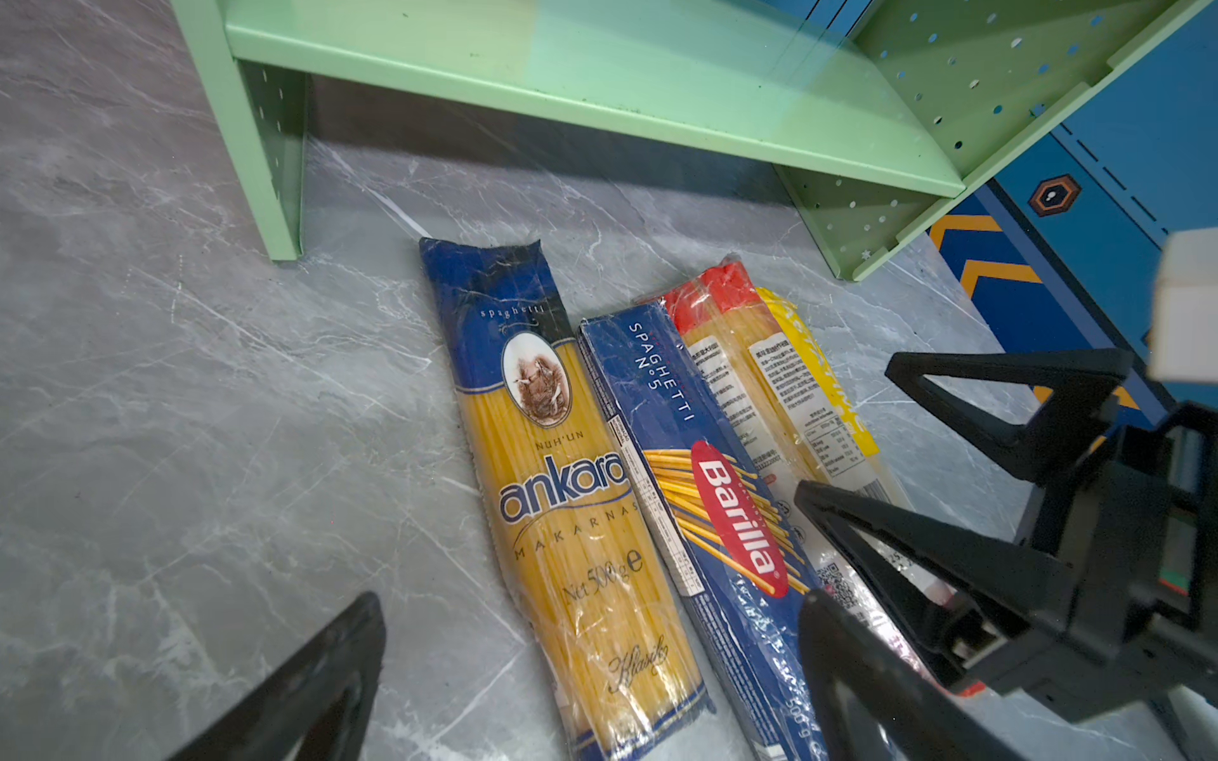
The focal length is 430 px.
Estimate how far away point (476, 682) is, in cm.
19.3
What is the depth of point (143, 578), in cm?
17.0
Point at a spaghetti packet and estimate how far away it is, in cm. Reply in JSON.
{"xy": [581, 569], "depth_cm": 19.8}
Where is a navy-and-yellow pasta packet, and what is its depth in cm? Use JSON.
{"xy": [742, 572], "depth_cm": 22.0}
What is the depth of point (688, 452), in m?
0.24
